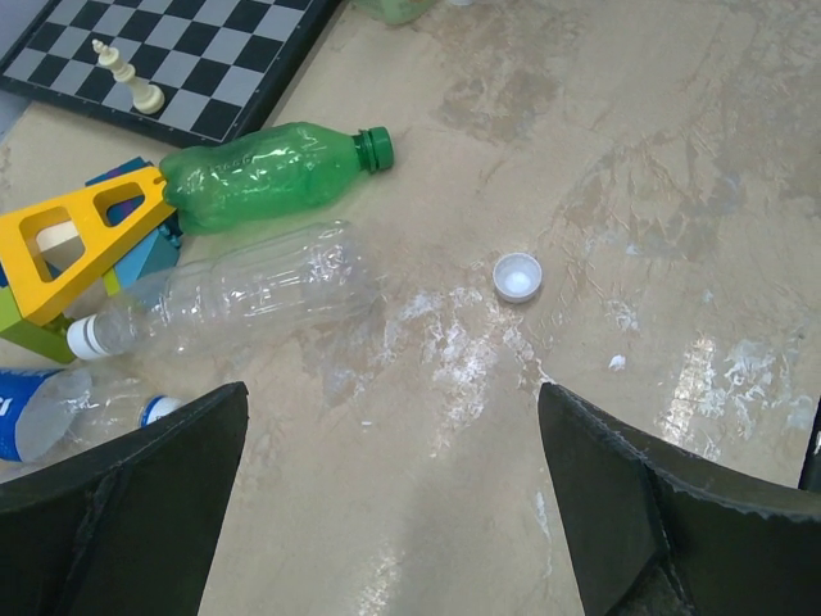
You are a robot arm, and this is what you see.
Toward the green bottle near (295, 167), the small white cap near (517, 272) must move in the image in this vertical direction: up.
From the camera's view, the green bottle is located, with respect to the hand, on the left.
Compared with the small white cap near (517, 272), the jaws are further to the left in the image.
